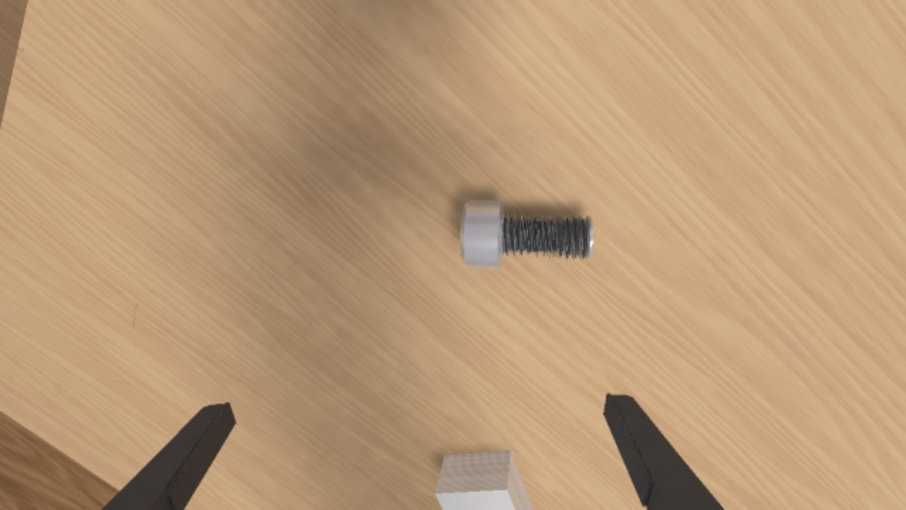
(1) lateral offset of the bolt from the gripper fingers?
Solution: 36 mm to the right
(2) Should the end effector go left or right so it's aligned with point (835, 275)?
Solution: right
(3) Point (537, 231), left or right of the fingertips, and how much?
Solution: 43 mm to the right
